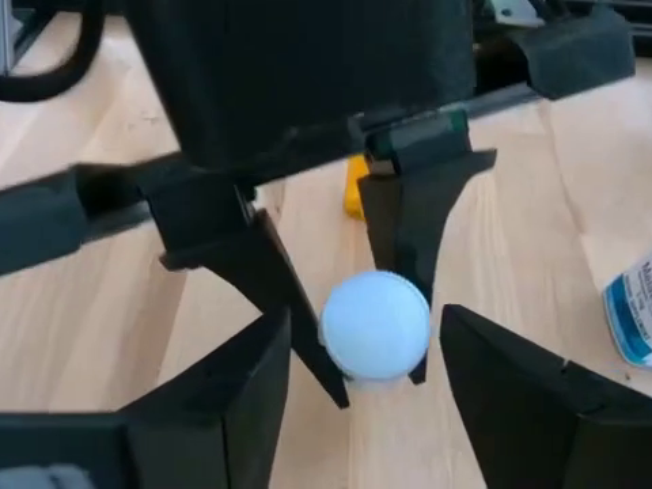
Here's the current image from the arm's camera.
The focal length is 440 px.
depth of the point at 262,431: 8 cm.
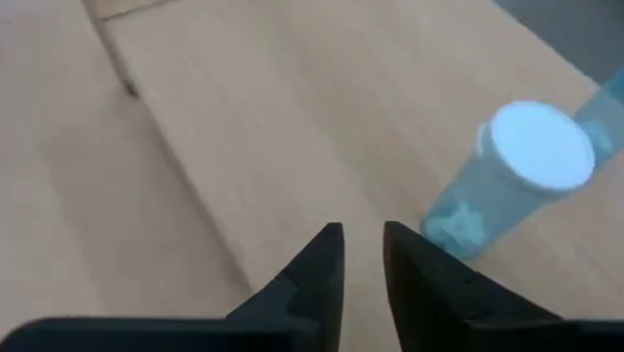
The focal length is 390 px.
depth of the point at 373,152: 16 cm.
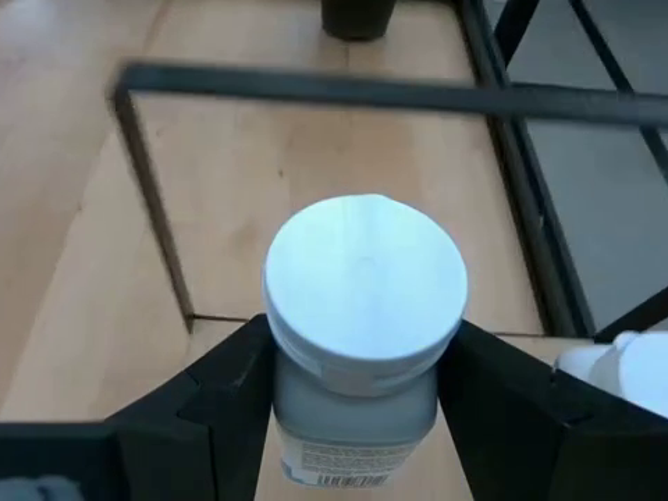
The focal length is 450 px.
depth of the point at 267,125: 36 cm.
